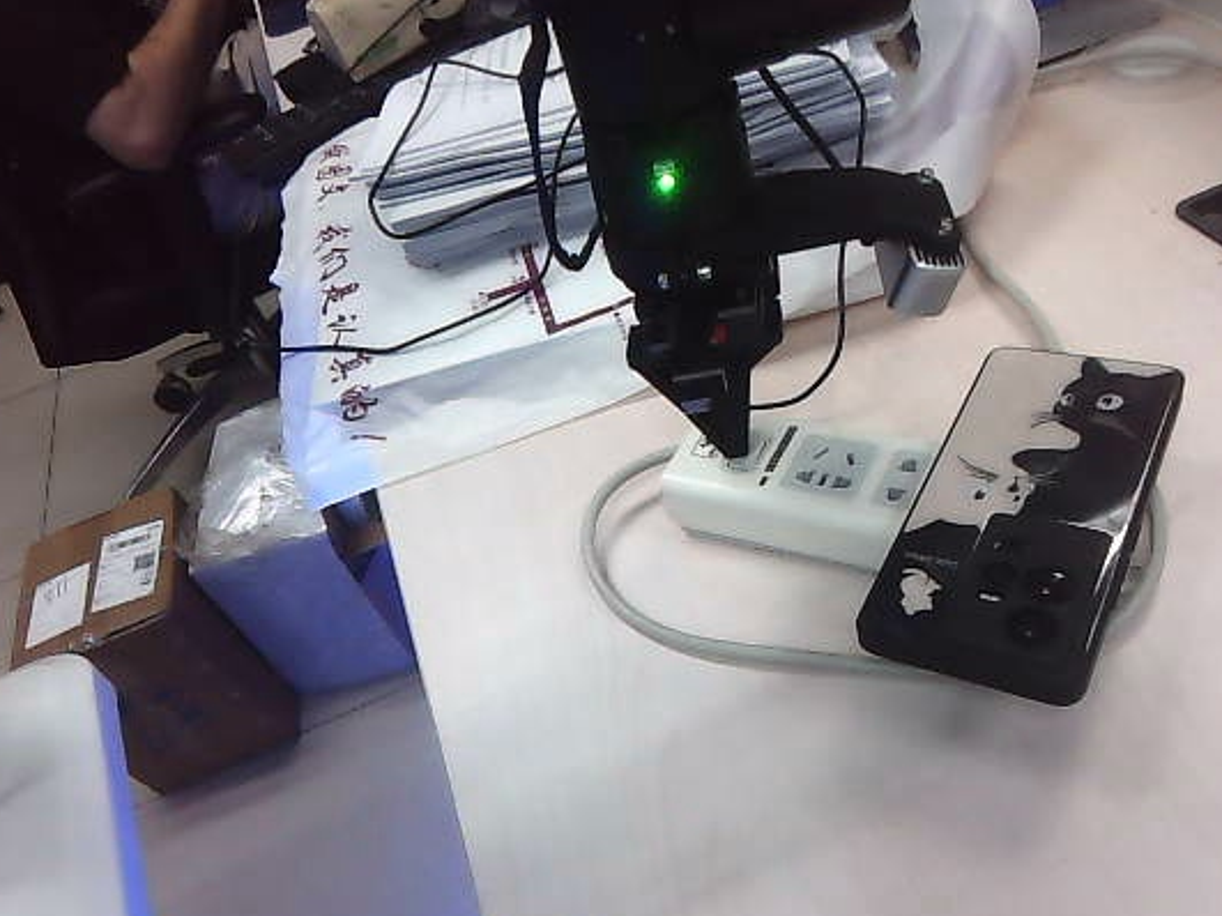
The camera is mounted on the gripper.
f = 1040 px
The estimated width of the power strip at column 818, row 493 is 0.059 m.
